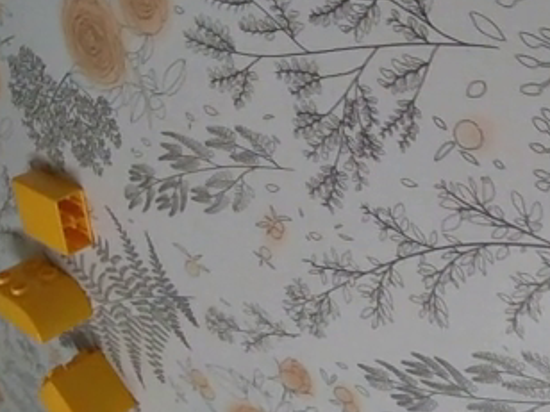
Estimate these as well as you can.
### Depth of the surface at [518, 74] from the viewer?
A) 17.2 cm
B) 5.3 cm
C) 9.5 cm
A

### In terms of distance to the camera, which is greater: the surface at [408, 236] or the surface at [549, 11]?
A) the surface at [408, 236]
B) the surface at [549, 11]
A

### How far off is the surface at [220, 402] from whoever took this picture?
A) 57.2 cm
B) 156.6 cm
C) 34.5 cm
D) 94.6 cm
C

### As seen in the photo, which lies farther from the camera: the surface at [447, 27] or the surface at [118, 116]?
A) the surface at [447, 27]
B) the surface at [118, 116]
B

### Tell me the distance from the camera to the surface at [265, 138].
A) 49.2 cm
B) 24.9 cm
B

